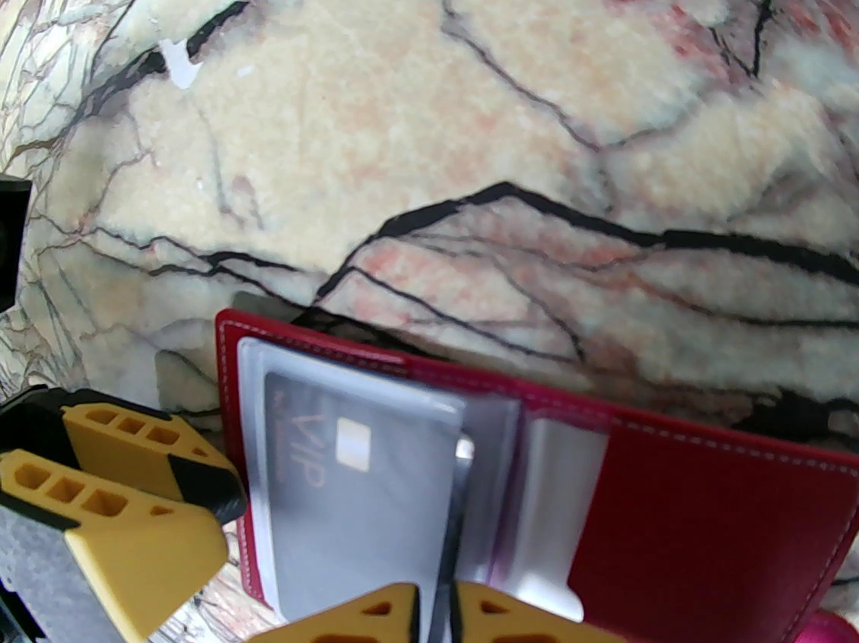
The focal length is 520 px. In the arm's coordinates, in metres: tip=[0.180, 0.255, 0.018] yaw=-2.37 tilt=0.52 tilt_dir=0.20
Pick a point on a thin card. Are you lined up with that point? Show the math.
Thin card: pixel (449, 540)
Spot straight below the gripper: (467, 540)
Offset right in the image ≈ -0.004 m
Offset up in the image ≈ -0.001 m
Image right, in the arm's axes = (cos(yaw), sin(yaw)) = (cos(-2.37), sin(-2.37)) = (-0.717, -0.697)
Image up, in the arm's axes = (-sin(yaw), cos(yaw)) = (0.697, -0.717)
Move = offset right × image right + offset up × image up = -0.004 × (-0.717, -0.697) + (-0.001) × (0.697, -0.717) = (0.002, 0.004) m
New position = tip + move = (0.180, 0.255) + (0.002, 0.004) = (0.182, 0.259) m
Distance to move = √(0.002² + 0.004²) = 0.004 m
Lined up (within 0.02 m)? 0.004 < 0.02, so yes
